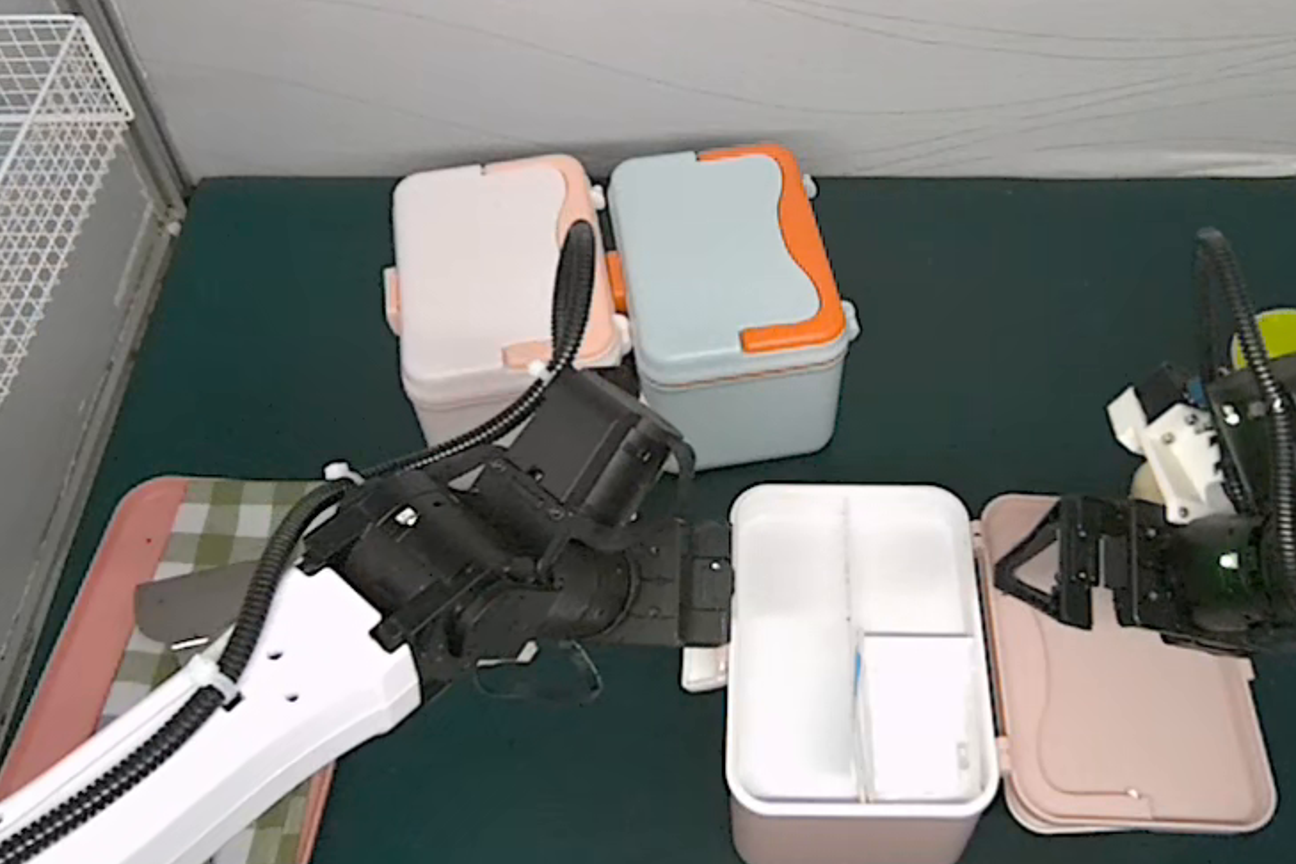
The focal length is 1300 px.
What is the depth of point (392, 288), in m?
0.977
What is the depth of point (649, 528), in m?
0.683
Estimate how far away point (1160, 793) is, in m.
0.782
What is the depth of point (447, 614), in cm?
50.5
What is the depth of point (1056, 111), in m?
1.216
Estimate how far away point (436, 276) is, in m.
0.972
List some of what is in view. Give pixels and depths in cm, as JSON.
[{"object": "blue box orange handle", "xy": [751, 329], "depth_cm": 93.3}]
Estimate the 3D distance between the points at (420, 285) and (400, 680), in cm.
51.1
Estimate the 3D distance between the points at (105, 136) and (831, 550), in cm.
53.1
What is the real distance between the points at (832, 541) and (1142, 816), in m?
0.253
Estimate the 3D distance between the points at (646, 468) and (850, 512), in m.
0.324
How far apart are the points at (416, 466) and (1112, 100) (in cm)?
83.8
